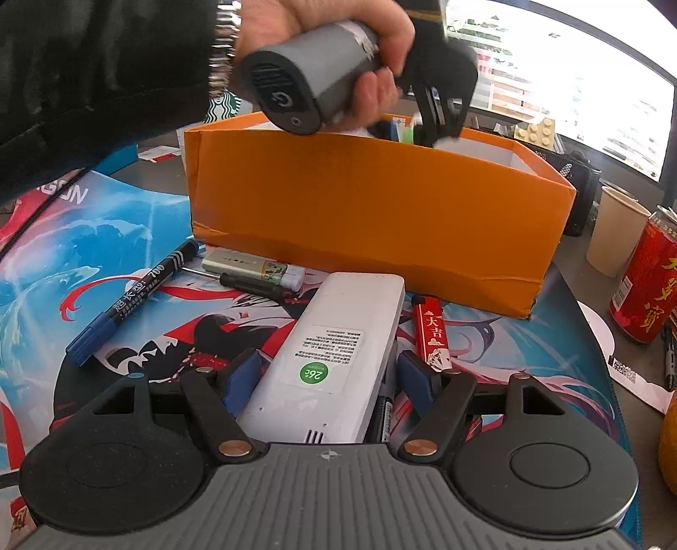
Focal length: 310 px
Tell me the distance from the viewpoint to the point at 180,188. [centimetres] 39.8 cm
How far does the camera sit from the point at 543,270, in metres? 0.174 m
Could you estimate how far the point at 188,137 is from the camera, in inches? 8.5 in
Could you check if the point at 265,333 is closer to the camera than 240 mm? yes
